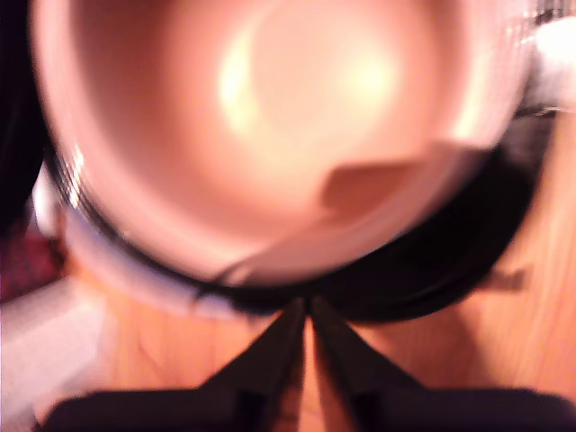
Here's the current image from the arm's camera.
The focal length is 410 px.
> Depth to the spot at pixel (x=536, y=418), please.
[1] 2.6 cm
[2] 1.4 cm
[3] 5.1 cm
3
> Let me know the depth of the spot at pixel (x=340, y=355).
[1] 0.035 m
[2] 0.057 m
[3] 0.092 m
3
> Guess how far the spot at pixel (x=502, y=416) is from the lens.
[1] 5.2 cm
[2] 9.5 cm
1
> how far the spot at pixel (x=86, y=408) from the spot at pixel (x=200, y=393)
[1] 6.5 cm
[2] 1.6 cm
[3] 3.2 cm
2
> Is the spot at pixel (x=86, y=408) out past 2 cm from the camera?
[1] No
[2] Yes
2
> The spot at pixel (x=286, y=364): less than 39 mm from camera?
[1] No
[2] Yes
1
